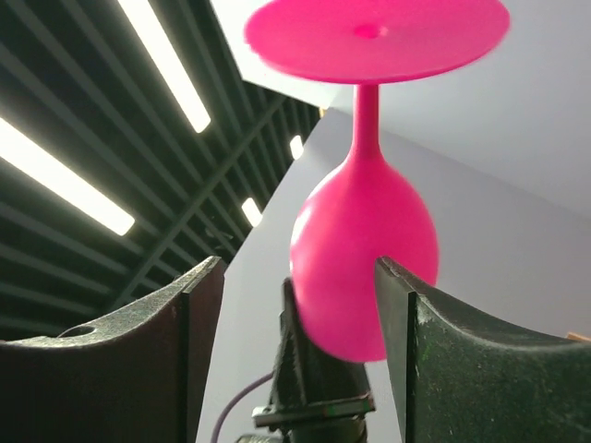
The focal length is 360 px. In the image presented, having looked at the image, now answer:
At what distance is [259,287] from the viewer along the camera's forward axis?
2.676 ft

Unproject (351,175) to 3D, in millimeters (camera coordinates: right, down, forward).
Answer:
(22, -23, 162)

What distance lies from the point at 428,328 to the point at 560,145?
0.686m

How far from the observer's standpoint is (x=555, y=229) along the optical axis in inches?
28.96

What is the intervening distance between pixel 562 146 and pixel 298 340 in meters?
0.629

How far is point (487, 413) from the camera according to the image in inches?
2.53

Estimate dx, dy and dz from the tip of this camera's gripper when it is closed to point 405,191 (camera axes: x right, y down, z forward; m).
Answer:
(0.049, -0.032, 0.018)

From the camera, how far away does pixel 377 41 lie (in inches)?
4.52

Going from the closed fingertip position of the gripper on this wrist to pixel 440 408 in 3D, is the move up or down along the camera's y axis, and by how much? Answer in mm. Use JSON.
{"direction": "down", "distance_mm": 25}

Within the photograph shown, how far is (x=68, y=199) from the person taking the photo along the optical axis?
1659 millimetres

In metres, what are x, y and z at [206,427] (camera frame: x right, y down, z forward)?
(-0.199, 0.422, 0.752)

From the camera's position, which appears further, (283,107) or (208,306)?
(283,107)

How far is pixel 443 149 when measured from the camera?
794 mm

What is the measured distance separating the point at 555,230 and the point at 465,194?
188 millimetres

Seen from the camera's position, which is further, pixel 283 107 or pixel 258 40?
pixel 283 107

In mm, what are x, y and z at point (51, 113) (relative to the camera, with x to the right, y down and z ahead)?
(-1008, -456, 1441)

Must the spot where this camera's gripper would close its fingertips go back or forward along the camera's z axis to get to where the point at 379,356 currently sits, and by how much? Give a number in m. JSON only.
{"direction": "forward", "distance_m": 0.044}

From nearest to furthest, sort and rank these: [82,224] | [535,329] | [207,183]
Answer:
[535,329]
[82,224]
[207,183]

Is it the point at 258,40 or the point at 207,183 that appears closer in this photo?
the point at 258,40

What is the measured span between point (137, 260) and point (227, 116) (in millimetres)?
1083

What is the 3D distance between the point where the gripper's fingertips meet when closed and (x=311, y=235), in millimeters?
30

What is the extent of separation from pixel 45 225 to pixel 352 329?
1.869 meters

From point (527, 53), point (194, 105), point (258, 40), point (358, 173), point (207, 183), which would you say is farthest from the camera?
point (207, 183)

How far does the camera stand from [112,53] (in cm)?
146.3

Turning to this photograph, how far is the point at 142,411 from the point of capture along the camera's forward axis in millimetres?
75

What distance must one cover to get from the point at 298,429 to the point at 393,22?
23.2 cm

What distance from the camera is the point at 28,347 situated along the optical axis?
44 millimetres
